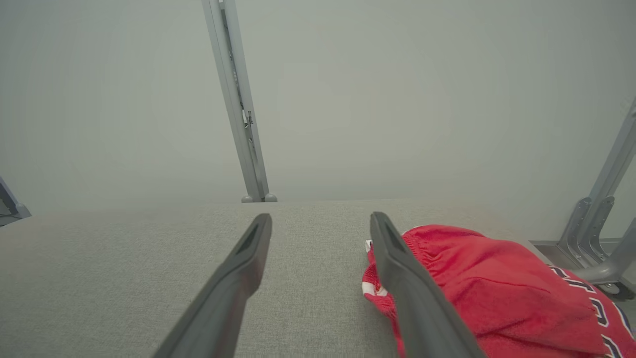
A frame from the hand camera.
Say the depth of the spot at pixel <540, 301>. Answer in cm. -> The camera is 17 cm from the spot at pixel <540, 301>.
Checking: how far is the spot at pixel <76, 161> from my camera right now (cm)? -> Looks like 80 cm.
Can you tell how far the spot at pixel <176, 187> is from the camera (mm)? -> Estimated at 815 mm.
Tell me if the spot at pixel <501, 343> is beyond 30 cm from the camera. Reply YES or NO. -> NO
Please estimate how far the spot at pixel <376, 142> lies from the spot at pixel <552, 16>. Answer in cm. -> Best guess: 47 cm.
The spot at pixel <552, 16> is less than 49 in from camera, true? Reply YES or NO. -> YES
